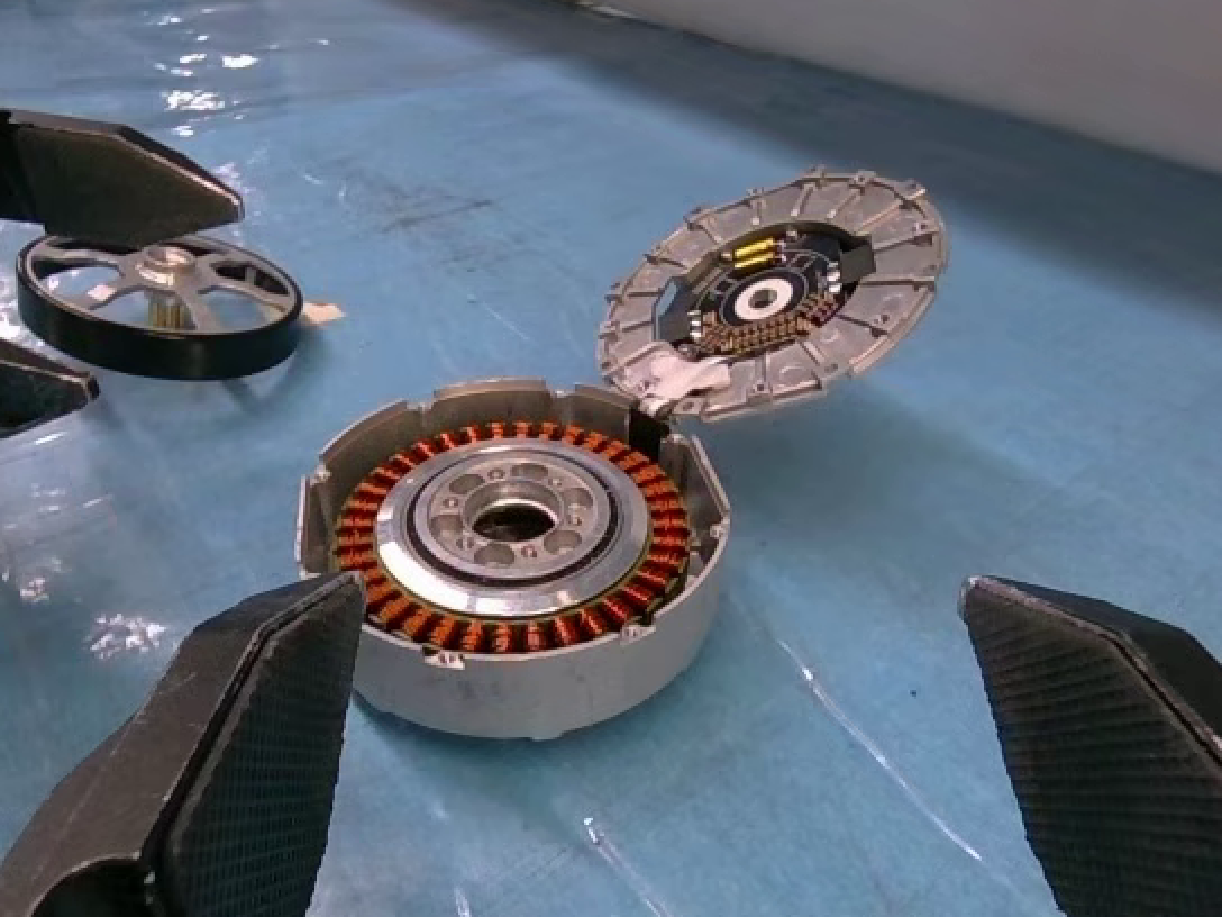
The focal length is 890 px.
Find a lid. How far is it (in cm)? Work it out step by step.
Pixel: (782, 288)
Endpoints: (599, 357), (943, 240)
Size in pixels = sqrt((943 - 599)^2 + (357 - 240)^2) = 363 px
Physical size: about 9.1 cm
Distance from the camera = focal length * physical size / size in pixels = 890 * 9.1 / 363 = 22.3 cm
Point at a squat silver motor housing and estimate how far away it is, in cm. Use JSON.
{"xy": [537, 697], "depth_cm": 17.0}
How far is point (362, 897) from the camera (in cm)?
16.2
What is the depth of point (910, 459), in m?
0.264
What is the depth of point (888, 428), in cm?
27.6
